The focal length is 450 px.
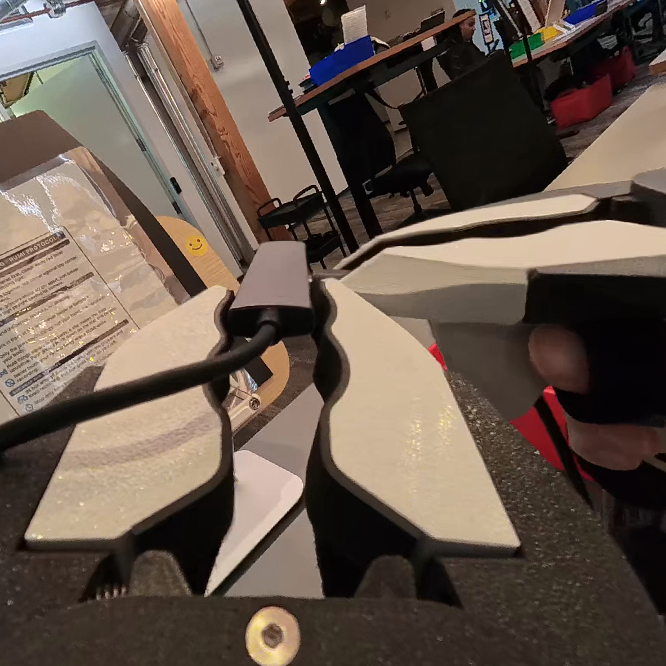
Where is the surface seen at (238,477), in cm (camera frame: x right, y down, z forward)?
(-13.0, 18.6, 58.6)

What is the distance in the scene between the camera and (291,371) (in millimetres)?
2412

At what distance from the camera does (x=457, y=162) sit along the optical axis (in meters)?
1.431

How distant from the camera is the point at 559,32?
159.51 inches

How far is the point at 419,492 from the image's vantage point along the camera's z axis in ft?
0.238

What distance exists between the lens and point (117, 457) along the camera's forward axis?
7.1 centimetres

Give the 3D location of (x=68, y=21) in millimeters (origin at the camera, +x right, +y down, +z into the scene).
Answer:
(-2145, -2515, 3321)

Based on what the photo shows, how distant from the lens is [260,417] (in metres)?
2.111

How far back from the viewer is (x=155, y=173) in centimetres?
399.6

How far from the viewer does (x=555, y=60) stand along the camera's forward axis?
3.967m

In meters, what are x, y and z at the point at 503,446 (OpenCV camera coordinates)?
(0.028, 0.019, 0.082)

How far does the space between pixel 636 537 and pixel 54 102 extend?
4710 mm

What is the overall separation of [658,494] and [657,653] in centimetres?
13.8

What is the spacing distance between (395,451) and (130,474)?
4.3 centimetres

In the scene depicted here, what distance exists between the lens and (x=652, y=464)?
173mm
